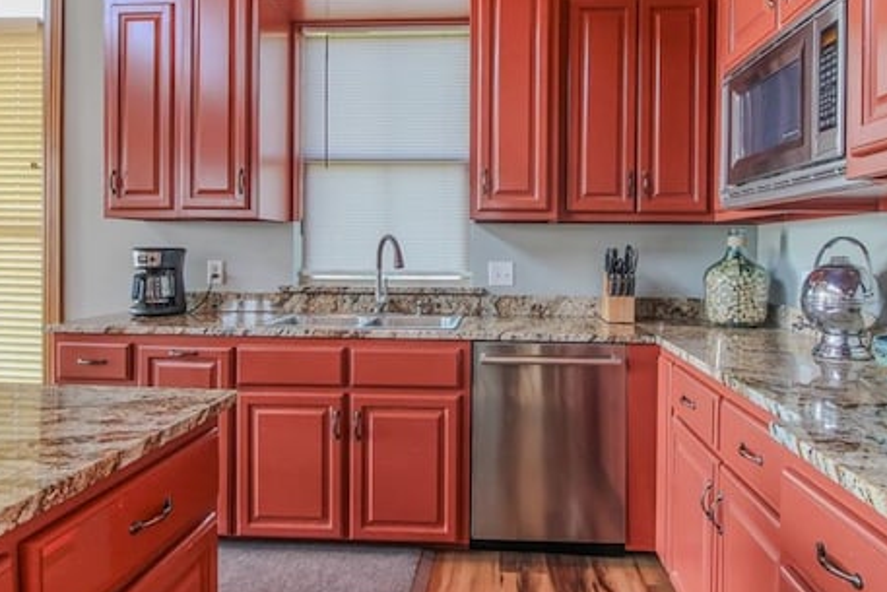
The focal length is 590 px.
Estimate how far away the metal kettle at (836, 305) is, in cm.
166.6
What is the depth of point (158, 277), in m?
2.711
